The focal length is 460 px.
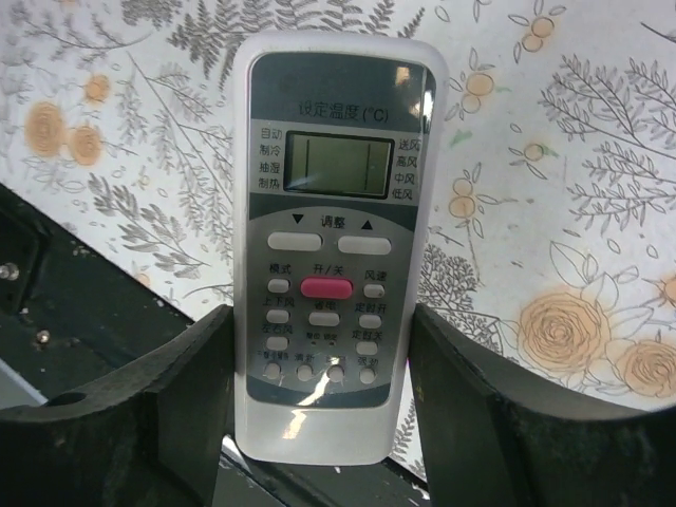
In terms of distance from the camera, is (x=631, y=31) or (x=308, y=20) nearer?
(x=631, y=31)

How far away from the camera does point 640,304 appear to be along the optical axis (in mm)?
213

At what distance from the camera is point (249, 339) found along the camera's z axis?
0.132 m

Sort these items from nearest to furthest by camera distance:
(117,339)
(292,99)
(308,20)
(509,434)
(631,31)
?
1. (509,434)
2. (292,99)
3. (631,31)
4. (308,20)
5. (117,339)

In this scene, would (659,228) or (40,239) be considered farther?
(40,239)

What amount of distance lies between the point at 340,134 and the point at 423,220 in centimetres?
3.2

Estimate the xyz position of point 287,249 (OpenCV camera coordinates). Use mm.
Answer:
(-14, -1, 123)

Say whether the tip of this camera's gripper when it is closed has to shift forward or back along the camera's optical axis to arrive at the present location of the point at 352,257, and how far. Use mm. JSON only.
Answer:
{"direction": "back", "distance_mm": 25}

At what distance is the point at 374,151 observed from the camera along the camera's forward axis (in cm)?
11.5

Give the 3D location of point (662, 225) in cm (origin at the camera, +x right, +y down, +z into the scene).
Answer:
(14.6, -1.3, 20.8)

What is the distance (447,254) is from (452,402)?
0.497 feet

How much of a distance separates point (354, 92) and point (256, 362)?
0.080 m

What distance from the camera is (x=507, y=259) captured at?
230 millimetres

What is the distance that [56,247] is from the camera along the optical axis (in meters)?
0.324

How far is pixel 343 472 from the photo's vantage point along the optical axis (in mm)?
264

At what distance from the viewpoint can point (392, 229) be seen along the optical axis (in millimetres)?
122

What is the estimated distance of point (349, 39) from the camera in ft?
0.356

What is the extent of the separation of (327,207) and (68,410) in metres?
0.075

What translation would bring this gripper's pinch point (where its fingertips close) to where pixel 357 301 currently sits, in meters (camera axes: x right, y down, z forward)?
(0.011, -0.006, -0.020)

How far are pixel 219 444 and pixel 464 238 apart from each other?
0.531ft

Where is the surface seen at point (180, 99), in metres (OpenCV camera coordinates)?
(-0.099, -0.096, 0.284)

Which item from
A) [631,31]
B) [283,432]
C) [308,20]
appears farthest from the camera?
[308,20]

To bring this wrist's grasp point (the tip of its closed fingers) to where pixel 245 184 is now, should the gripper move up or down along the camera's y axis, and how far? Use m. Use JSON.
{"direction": "up", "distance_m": 0.038}

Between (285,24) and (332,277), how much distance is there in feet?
0.630

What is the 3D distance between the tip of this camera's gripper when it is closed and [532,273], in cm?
12.8

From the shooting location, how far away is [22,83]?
0.326 meters

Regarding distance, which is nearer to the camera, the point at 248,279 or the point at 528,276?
the point at 248,279
